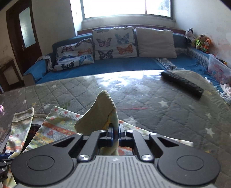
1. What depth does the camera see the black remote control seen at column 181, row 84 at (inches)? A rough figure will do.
around 12 in
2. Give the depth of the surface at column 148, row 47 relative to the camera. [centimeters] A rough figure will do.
around 137 cm
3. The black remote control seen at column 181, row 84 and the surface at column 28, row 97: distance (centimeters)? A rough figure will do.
around 57 cm
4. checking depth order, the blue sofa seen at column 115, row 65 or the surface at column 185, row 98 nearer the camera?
the surface at column 185, row 98
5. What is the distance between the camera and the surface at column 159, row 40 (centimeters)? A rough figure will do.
around 131 cm
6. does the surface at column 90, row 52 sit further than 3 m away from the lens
no
